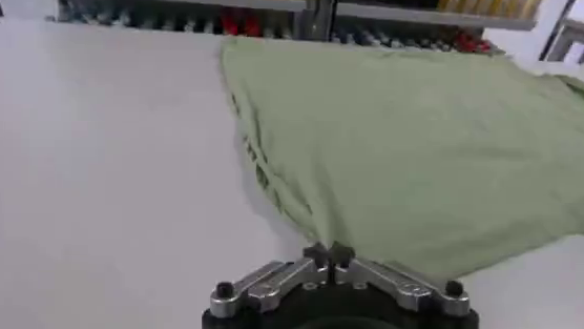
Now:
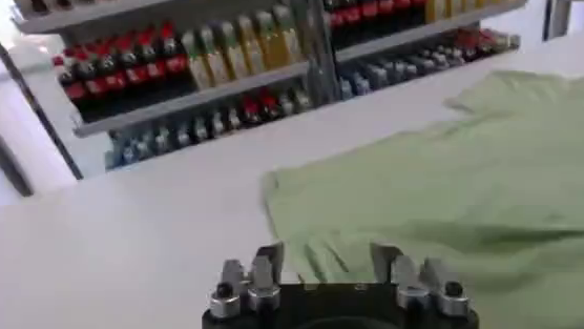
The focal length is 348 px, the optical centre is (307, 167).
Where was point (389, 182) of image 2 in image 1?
[355, 135]
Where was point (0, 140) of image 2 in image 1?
out of view
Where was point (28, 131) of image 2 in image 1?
out of view
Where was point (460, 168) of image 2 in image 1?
[435, 146]
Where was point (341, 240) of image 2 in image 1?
[283, 176]
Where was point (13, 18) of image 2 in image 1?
out of view
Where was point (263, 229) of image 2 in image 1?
[195, 138]
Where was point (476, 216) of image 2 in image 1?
[439, 197]
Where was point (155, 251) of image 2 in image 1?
[51, 122]
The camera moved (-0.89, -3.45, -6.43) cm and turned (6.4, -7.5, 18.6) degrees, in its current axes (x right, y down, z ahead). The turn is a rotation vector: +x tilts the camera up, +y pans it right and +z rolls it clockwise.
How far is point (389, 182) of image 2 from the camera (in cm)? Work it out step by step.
Match in image 1: (355, 135)
Lens distortion: small
With the camera's turn undone = (355, 135) rotated by (-6.4, 7.5, -18.6) degrees = (395, 152)
Shift in y = 152 - 182 = -30 px
Pixels from centre = 152 - 167 = -15 px
Depth = (focal length × move down - pixels from centre × move ahead) / shift = (348 × (-3.45) - (-15) × (-6.43)) / (-30) = (-1200.6 - 96.45) / (-30) = -1297.05 / (-30) = 43.2 cm
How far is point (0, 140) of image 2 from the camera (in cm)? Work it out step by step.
Match in image 1: out of view, so can't triangulate
Depth ≈ 172.9 cm
